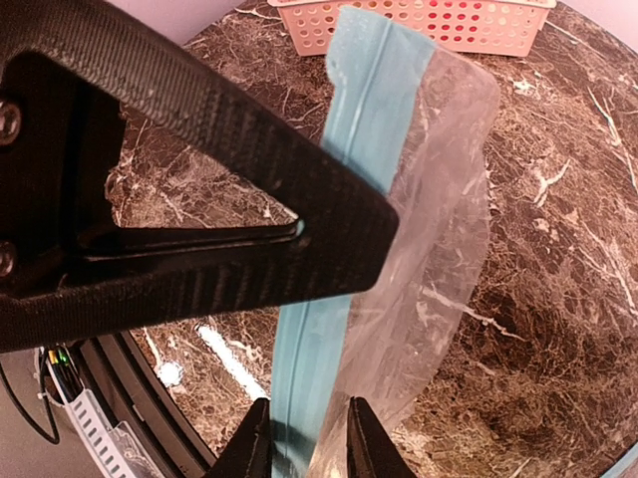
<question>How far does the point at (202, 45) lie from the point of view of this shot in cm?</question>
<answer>~40.3 centimeters.</answer>
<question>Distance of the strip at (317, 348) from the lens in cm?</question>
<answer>~6.7 centimeters.</answer>
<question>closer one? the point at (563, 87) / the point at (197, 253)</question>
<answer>The point at (197, 253).</answer>
